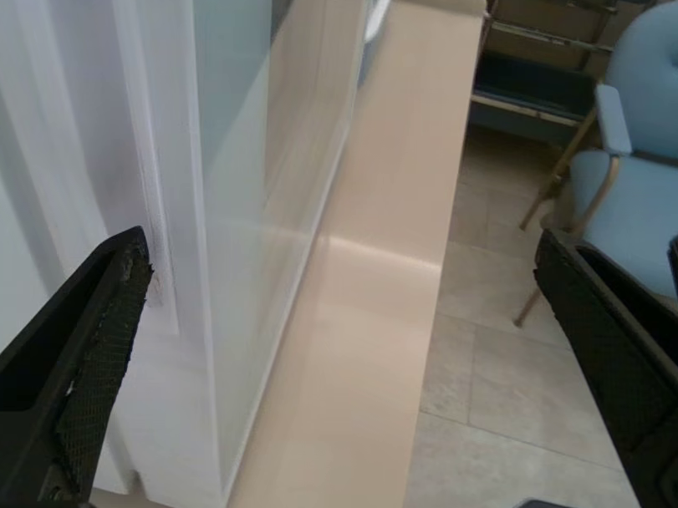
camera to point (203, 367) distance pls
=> Around 162 millimetres.
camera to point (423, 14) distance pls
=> Around 833 millimetres.
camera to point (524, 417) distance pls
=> Around 1451 millimetres.
